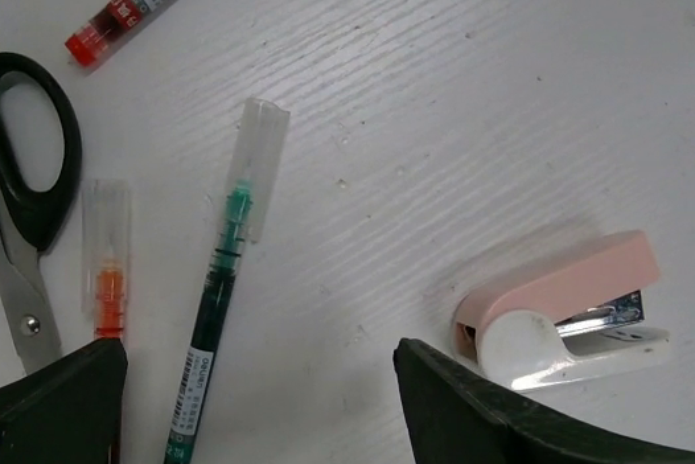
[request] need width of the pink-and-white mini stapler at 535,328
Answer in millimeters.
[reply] around 39mm
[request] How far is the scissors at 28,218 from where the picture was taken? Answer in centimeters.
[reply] around 16.7cm
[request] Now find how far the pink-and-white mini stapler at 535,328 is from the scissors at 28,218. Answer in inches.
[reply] around 6.4in
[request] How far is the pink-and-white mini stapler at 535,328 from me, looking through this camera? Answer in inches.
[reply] around 6.1in
